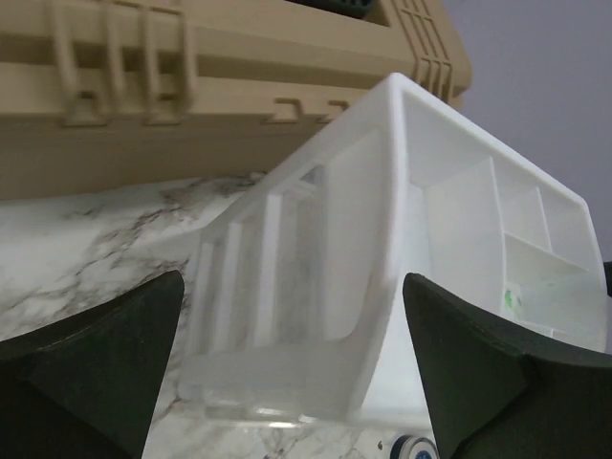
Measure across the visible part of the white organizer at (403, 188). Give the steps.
Real size ≈ 17.1 cm
Edges: (389, 423), (408, 80)
Apparent size = √((408 - 389)² + (423 - 80)²) = 344 px
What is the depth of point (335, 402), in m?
0.17
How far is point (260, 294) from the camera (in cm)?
25.2
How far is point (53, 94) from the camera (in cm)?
16.3
